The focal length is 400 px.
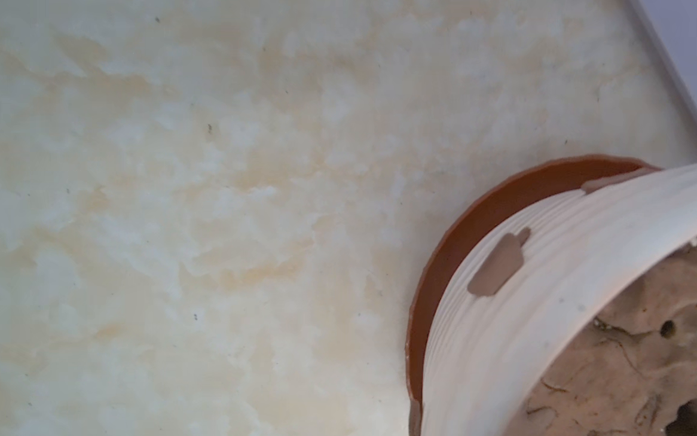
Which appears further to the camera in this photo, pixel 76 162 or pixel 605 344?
pixel 76 162

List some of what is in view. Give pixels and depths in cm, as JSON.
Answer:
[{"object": "brown saucer", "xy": [433, 274], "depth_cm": 21.6}]

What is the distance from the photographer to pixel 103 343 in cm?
27.2

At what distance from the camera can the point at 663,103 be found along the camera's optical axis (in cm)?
21.0

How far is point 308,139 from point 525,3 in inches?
5.50

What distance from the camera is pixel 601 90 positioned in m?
0.216

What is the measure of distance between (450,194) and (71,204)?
8.37 inches

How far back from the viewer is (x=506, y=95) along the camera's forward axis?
0.741ft

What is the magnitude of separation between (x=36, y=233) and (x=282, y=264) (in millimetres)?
135

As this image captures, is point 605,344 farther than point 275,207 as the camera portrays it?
No

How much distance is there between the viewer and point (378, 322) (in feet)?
0.803

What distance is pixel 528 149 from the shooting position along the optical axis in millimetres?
225

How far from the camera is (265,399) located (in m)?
0.259

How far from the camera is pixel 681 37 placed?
0.205 m

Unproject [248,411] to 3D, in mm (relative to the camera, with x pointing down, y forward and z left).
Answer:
(116, 262, 61)

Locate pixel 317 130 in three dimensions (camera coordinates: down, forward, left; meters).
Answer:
(-0.044, 0.244, 0.015)

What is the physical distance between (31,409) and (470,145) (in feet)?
1.000

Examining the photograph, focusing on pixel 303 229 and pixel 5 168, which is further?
pixel 5 168
